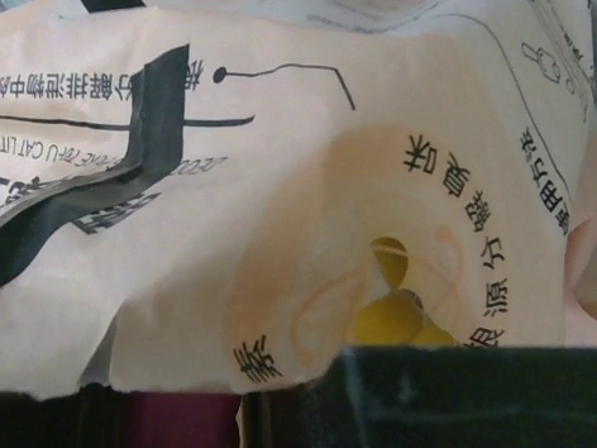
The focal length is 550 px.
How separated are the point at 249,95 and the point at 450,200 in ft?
0.125

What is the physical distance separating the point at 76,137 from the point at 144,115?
0.057 ft

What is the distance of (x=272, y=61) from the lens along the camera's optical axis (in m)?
0.090

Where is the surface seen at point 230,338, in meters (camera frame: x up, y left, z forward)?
(-0.015, 0.009, 0.072)

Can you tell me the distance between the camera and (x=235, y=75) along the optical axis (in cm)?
9.0

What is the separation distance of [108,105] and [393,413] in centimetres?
8.4

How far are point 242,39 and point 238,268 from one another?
0.140ft

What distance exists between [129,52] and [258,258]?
5.0cm

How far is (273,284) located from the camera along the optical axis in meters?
0.075

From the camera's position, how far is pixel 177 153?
89 mm

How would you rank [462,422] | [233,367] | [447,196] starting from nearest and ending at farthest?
1. [462,422]
2. [233,367]
3. [447,196]

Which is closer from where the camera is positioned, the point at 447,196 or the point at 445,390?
the point at 445,390

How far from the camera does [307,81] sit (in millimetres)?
87

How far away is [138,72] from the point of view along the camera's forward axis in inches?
3.78

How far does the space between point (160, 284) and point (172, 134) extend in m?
0.034

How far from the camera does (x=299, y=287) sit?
0.253 feet

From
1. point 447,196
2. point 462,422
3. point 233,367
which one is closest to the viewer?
point 462,422

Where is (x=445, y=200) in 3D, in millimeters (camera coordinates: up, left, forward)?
(4, -24, 96)

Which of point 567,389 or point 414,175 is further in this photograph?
point 414,175

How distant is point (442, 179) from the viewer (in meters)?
0.095

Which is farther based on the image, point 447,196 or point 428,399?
point 447,196

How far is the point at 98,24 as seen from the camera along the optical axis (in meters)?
0.100

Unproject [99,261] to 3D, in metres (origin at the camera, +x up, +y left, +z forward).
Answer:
(-0.005, 0.027, 0.071)
